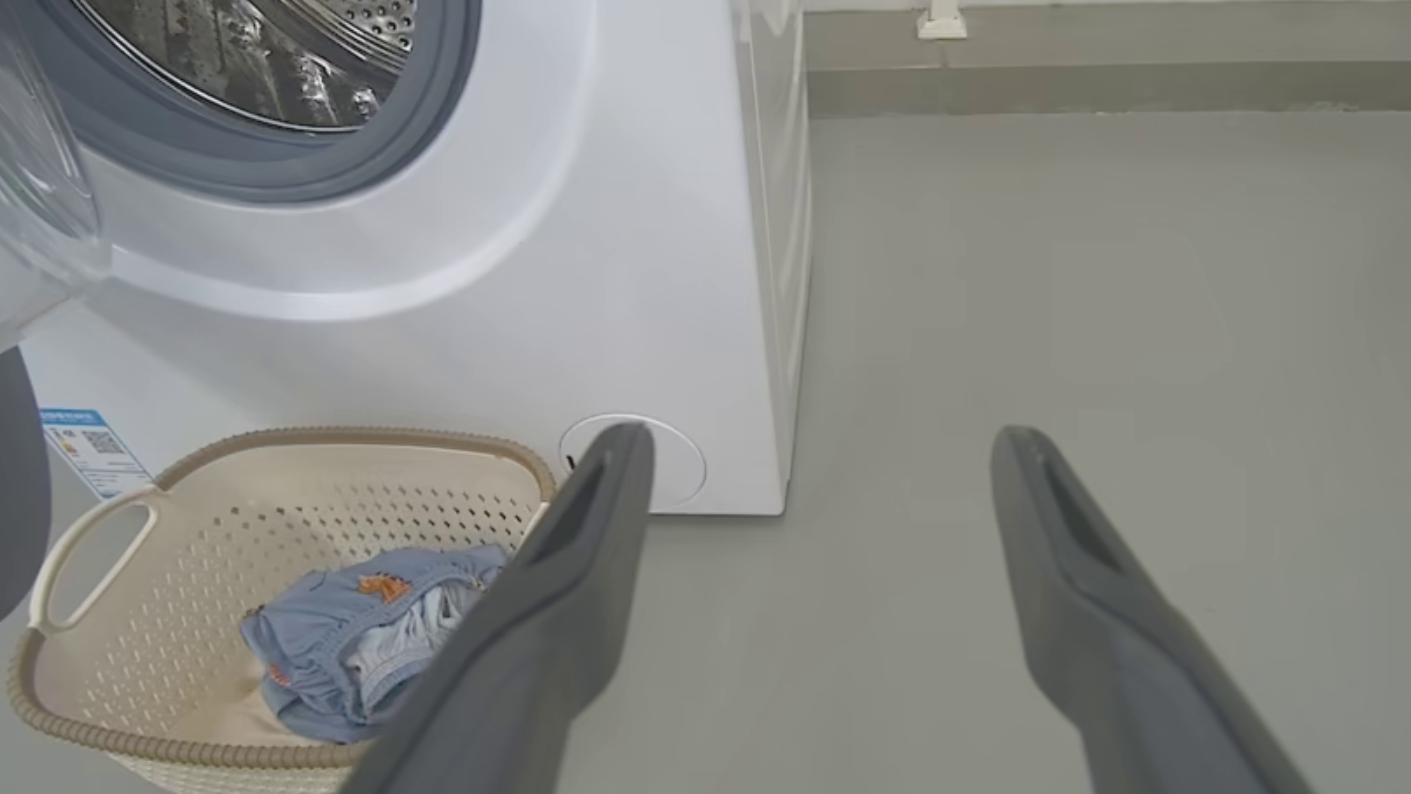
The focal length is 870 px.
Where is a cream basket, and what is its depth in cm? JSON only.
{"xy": [186, 590], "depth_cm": 55.4}
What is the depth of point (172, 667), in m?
0.538
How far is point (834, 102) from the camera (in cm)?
114.0
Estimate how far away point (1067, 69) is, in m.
1.113
